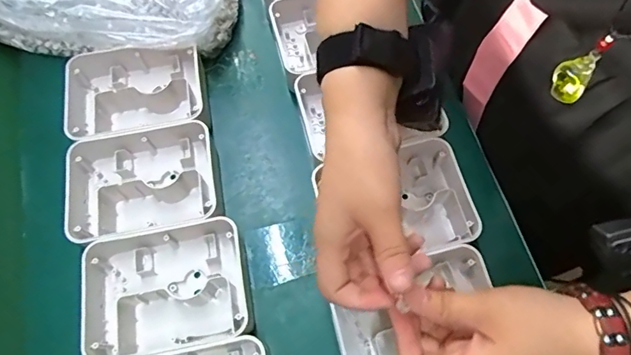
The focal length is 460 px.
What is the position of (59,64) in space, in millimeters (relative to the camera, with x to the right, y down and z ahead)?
(-279, -123, 506)

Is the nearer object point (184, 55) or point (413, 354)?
point (413, 354)

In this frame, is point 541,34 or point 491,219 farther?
point 491,219

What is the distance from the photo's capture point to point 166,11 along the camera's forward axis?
47.9 centimetres

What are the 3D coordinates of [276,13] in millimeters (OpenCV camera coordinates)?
(-40, -171, 482)

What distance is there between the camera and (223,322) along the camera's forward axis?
0.388 metres

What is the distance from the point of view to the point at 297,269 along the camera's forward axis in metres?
0.412

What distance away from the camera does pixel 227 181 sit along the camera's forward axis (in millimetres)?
448

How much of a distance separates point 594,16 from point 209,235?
31.7cm

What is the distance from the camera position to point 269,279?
40.9 centimetres

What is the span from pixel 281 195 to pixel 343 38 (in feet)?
0.667

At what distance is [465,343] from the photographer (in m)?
0.266

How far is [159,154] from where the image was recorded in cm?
44.9

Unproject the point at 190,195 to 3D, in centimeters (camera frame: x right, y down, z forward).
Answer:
(-11.6, 1.6, 43.1)

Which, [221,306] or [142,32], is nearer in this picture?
[221,306]

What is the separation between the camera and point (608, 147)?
325 mm

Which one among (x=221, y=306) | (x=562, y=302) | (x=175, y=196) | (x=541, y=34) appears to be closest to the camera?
(x=562, y=302)

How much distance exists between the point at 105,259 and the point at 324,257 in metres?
0.231

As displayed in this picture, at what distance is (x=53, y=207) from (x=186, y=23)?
22.3 centimetres

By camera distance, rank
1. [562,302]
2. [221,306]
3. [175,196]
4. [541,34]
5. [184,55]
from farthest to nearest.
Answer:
[184,55] > [175,196] > [221,306] > [541,34] > [562,302]

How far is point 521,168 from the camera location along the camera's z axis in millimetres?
387

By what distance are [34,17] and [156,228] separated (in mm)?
233

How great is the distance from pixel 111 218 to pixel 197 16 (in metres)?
0.204
